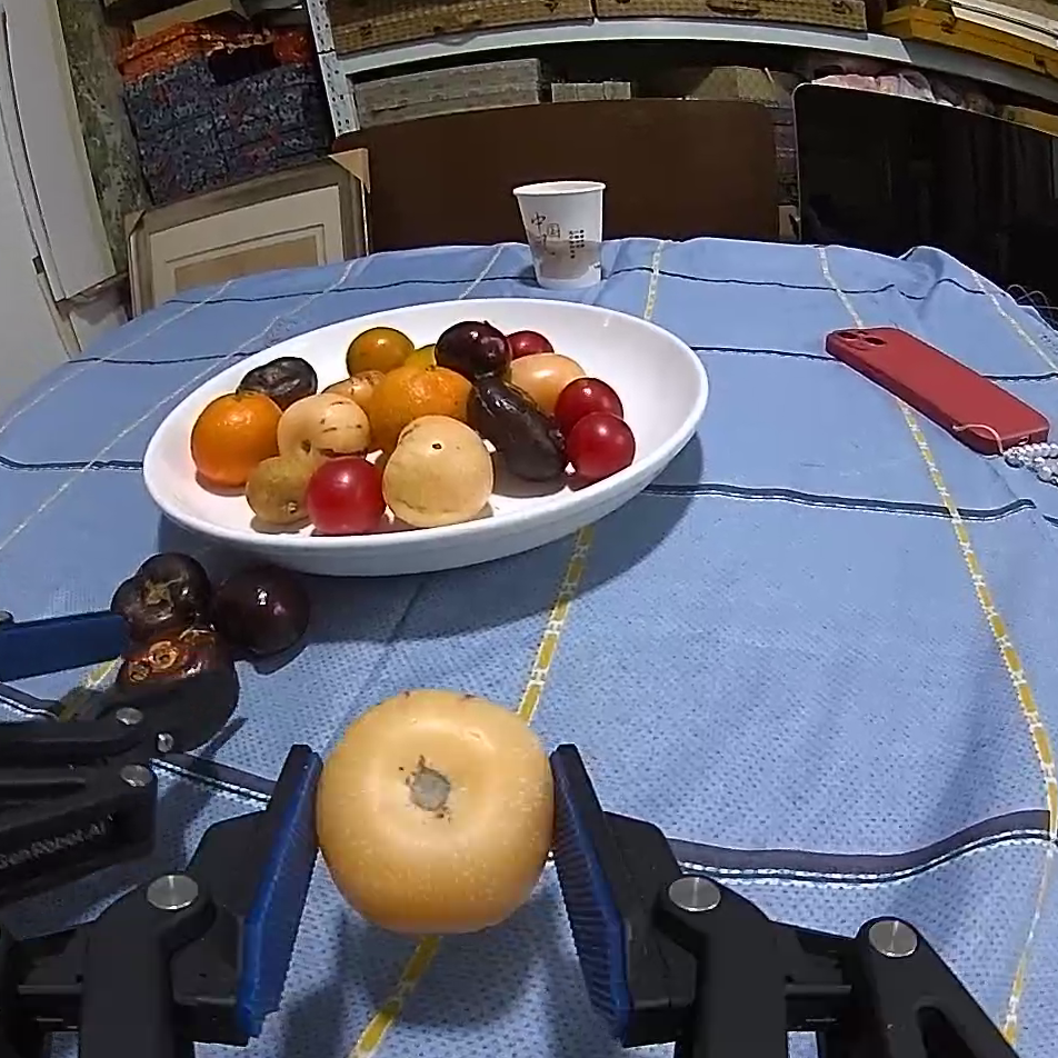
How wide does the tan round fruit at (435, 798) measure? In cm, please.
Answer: 3.8
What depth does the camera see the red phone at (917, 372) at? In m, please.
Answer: 0.307
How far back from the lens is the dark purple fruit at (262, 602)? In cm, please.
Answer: 22.0
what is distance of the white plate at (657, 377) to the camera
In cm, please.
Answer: 29.8
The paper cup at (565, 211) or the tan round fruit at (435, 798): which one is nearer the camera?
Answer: tan round fruit
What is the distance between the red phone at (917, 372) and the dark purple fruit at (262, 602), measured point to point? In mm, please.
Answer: 368
